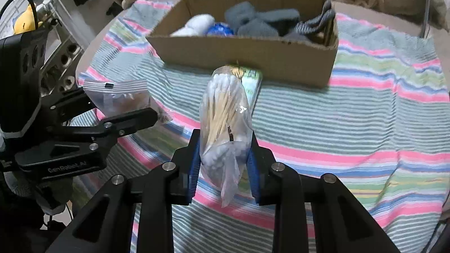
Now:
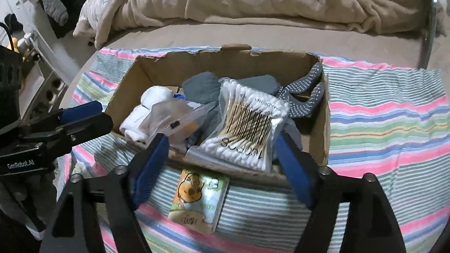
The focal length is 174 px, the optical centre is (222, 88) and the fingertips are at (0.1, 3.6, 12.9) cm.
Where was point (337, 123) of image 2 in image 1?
[343, 51]
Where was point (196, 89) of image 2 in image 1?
[237, 13]
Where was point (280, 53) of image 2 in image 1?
out of view
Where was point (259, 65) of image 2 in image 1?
[284, 1]
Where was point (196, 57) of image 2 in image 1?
out of view
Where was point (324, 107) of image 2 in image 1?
[333, 28]
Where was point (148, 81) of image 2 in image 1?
[188, 15]
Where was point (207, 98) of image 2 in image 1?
[247, 18]
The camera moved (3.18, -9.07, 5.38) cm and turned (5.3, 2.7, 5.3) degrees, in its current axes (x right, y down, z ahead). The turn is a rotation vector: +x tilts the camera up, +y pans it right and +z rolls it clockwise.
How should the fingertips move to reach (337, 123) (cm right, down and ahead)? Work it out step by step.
Same point in image 1: (343, 51)
Lens distortion: too large to triangulate
Depth by eye ≈ 16.5 cm
Right of the camera ≈ 13.2 cm
Down from the camera ≈ 4.0 cm
From the fingertips = (right, down, depth) - fingertips = (13.2, 4.0, 16.5) - (0.1, 3.6, 12.9) = (13.1, 0.4, 3.6) cm
Between the fingers? no
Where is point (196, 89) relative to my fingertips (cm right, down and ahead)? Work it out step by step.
Same point in image 1: (237, 13)
Lens distortion: too large to triangulate
Depth by eye ≈ 19.2 cm
Right of the camera = (x - centre x) × depth / focal length = (196 - 222) × 19.2 / 174 = -2.9 cm
Down from the camera = (y - centre y) × depth / focal length = (89 - 88) × 19.2 / 174 = 0.1 cm
From the fingertips = (right, down, depth) - fingertips = (-2.9, 0.1, 19.2) - (0.1, 3.6, 12.9) = (-3.0, -3.5, 6.3) cm
Between the fingers? no
